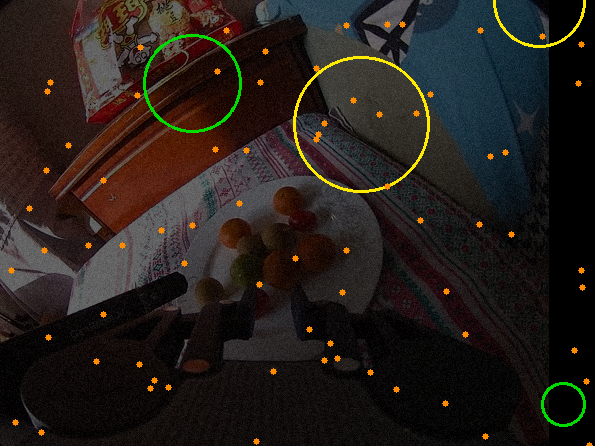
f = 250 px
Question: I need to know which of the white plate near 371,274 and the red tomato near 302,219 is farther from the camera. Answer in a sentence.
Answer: The red tomato is the more distant one.

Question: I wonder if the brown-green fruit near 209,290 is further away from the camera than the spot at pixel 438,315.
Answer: Yes

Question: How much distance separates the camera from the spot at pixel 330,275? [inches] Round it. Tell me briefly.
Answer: Somewhere near 8 inches.

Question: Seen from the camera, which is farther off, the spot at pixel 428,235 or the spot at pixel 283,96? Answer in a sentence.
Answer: That's the spot at pixel 283,96.

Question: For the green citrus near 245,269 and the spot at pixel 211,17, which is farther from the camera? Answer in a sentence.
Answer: I think the spot at pixel 211,17.

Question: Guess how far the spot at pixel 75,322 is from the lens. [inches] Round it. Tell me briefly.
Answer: Depth: 4 inches.

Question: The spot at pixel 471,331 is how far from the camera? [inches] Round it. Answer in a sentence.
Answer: It's about 5 inches away.

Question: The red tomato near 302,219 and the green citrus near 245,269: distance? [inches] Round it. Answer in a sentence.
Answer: The distance is about 3 inches.

